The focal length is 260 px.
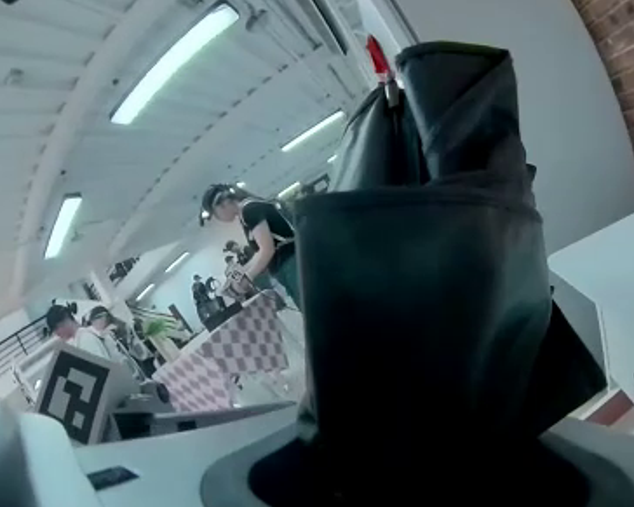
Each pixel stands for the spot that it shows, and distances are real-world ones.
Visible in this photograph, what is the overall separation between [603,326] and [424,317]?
0.472 meters

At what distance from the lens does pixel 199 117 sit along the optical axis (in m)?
3.308

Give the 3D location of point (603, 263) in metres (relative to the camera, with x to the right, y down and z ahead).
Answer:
(0.373, 0.007, 0.213)

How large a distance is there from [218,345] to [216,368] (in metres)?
0.158

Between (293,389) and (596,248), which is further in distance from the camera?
(293,389)

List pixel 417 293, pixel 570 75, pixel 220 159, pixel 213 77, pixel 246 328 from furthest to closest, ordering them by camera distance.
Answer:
pixel 220 159, pixel 213 77, pixel 246 328, pixel 570 75, pixel 417 293

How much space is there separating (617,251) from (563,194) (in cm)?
41.4

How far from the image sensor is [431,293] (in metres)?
0.056

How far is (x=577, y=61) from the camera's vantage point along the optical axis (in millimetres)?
400

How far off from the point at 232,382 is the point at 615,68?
2.175 m

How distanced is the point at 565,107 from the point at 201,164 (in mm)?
4886

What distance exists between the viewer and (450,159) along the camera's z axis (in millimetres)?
62

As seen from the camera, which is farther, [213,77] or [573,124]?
[213,77]

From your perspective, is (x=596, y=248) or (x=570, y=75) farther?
(x=570, y=75)

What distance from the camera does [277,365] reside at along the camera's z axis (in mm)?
1817

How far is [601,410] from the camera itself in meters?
0.260

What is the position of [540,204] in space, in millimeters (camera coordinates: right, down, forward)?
(581, -148, 528)

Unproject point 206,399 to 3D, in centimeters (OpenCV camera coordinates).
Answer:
(-73.1, 86.4, 154.9)

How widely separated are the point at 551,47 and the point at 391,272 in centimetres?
88.3

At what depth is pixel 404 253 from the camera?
0.189 ft

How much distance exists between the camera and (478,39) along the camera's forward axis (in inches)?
19.39

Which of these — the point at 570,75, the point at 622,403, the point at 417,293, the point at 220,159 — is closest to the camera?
the point at 417,293

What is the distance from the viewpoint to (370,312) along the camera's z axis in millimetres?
62
